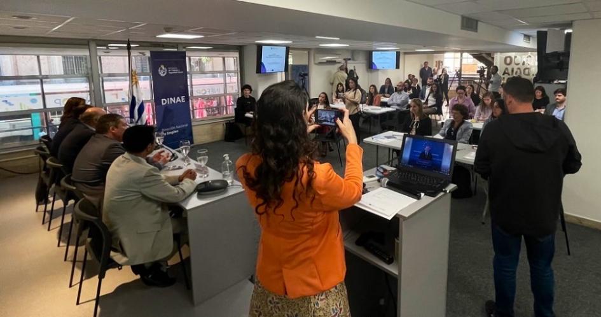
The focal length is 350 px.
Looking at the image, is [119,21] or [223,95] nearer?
[119,21]

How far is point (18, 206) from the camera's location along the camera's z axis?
4.47 meters

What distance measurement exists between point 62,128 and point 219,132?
183 inches

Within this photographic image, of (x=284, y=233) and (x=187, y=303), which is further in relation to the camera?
(x=187, y=303)

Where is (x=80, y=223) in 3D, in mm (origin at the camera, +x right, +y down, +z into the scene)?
(-1500, 440, 2418)

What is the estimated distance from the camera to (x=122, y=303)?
8.46 feet

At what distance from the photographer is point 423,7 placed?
368 centimetres

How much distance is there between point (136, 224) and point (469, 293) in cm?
240

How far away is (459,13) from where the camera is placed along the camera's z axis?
4.05 m

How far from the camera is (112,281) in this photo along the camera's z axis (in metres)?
2.86

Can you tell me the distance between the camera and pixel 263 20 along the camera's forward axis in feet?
9.90

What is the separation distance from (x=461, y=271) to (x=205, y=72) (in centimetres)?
682

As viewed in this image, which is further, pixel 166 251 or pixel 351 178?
pixel 166 251

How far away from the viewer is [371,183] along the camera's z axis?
213 cm

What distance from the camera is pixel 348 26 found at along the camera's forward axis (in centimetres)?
343

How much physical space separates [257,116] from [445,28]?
3659 mm

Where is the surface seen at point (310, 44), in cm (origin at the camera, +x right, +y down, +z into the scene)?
(21, -253, 788)

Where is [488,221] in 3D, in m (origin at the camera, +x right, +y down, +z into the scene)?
(2.03, 0.68, 3.83)

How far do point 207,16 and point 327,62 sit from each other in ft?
25.7

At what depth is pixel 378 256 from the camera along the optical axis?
1.85 meters

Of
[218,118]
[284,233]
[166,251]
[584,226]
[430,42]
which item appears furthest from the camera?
[218,118]

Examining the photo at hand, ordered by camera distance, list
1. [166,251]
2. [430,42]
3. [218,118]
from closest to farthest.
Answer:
[166,251]
[430,42]
[218,118]

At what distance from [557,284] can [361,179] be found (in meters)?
2.40
